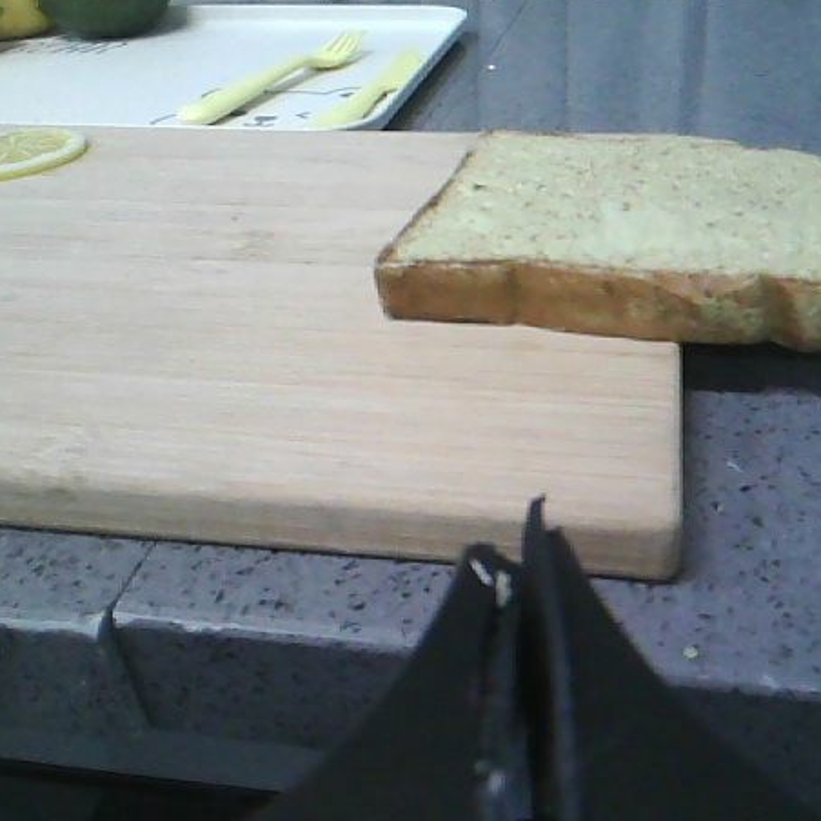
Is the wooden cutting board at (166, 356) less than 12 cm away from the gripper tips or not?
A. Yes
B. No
B. No
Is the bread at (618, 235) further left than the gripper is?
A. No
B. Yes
A. No
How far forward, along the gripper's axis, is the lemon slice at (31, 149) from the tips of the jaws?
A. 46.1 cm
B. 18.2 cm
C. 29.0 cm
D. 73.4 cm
C. 29.0 cm
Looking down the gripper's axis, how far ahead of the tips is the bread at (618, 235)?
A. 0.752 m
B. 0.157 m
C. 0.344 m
B. 0.157 m
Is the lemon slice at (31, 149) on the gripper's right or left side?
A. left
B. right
A. left
